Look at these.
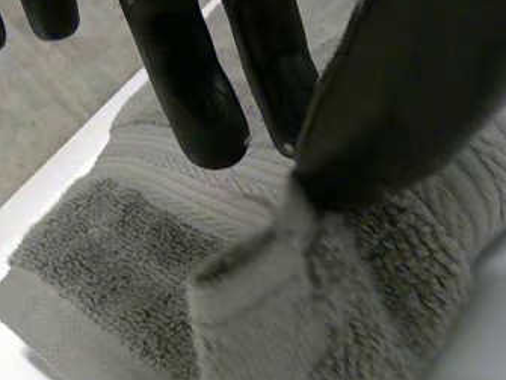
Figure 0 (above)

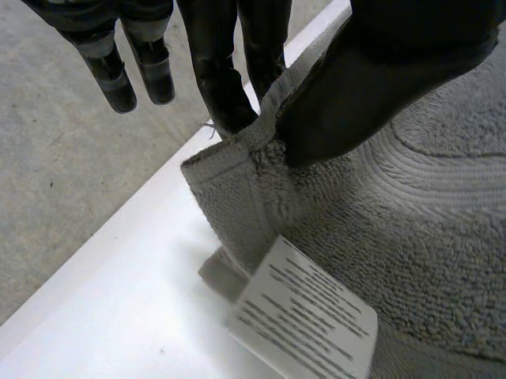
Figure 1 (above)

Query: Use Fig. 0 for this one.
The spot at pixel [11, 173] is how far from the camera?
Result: The z-distance from the camera to the spot at pixel [11, 173] is 59.9 centimeters.
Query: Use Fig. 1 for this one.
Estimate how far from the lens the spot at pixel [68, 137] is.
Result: Along the camera's viewing axis, the spot at pixel [68, 137] is 48.5 centimeters out.
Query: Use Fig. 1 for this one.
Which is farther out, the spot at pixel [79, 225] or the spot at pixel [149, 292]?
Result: Between the spot at pixel [79, 225] and the spot at pixel [149, 292], the more distant from the lens is the spot at pixel [79, 225].
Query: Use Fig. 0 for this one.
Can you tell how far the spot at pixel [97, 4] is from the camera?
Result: The spot at pixel [97, 4] sits 65.0 centimeters from the camera.
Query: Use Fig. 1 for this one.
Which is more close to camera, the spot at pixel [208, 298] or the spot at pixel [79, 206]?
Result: Comparing how far the spot at pixel [208, 298] and the spot at pixel [79, 206] are from the camera, the nearer is the spot at pixel [208, 298].
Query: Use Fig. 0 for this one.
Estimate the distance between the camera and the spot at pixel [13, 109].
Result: The distance from the camera to the spot at pixel [13, 109] is 60.1 centimeters.
